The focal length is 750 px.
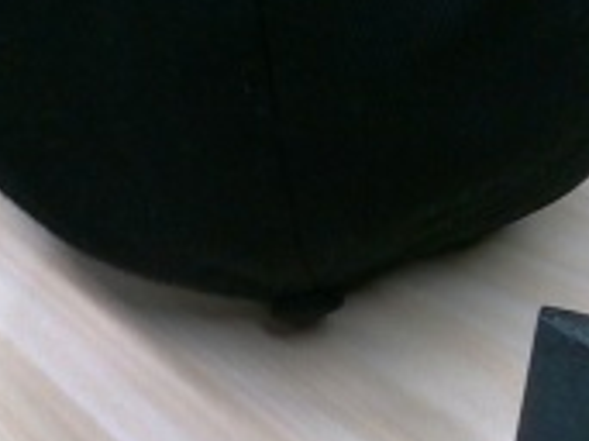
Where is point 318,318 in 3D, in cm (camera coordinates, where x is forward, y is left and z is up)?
(19.5, -0.6, -2.5)

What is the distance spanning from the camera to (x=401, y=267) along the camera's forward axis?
0.212 m

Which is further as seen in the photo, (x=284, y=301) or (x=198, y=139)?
(x=284, y=301)

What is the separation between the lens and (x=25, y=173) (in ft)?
0.486

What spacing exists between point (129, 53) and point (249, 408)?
3.40 inches

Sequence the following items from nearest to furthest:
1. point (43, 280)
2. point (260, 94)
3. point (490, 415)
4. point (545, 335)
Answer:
point (545, 335) → point (260, 94) → point (490, 415) → point (43, 280)

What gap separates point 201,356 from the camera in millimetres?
183

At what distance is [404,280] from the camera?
20.7cm

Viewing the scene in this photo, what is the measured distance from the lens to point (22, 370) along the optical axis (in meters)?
0.177

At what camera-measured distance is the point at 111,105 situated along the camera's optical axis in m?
0.136

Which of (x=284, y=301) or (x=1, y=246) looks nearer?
(x=284, y=301)

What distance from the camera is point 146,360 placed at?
0.182m

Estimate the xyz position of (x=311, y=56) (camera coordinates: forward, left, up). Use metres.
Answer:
(0.131, -0.002, 0.027)

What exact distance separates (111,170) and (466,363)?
9.8cm

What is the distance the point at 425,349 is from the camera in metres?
0.189

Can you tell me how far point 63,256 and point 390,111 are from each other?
4.38 inches

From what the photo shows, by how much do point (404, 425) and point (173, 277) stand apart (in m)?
0.062

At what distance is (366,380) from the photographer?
7.11 inches

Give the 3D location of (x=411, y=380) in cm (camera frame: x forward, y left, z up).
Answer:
(18.1, -2.7, -3.8)

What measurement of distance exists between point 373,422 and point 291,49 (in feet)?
0.286

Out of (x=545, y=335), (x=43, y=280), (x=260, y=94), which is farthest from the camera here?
(x=43, y=280)

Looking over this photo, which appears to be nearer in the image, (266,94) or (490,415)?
(266,94)
